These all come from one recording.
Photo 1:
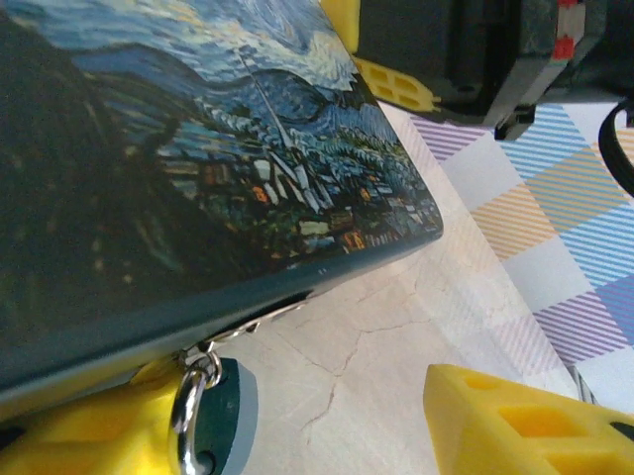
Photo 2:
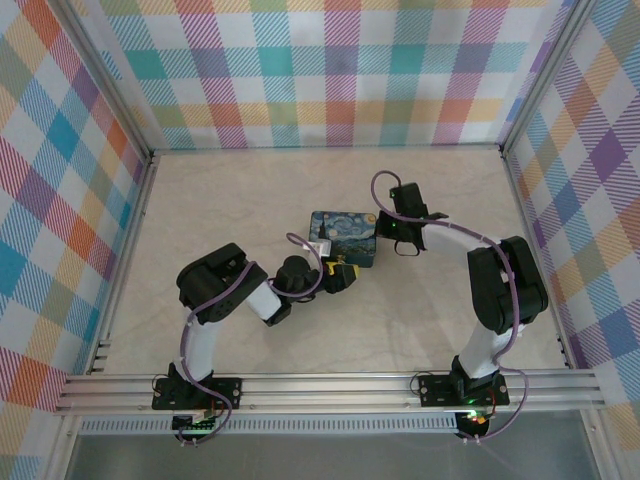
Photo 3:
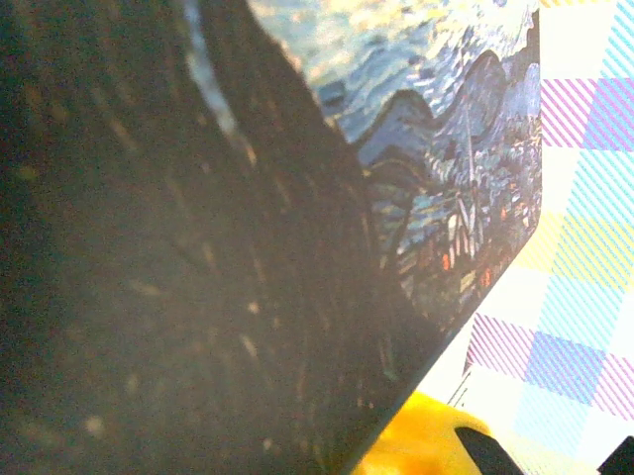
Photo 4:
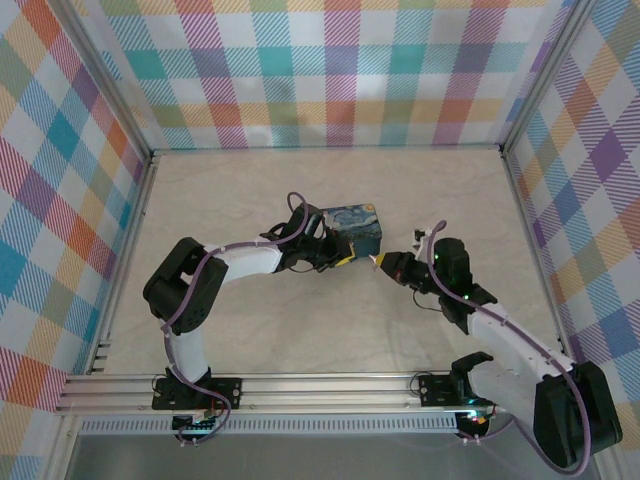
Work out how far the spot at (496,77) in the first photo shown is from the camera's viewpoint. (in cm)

12.5 cm

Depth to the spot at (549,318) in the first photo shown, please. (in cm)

56.5 cm

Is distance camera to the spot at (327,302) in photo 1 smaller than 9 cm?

nope

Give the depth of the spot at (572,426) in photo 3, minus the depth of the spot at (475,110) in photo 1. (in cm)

41.4 cm

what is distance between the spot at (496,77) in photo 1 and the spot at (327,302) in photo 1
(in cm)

11.6 cm

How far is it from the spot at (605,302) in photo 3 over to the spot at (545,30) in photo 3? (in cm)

37.5 cm

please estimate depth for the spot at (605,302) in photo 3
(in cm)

51.9 cm

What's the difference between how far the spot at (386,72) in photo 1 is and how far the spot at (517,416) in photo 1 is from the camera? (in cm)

7.1 cm

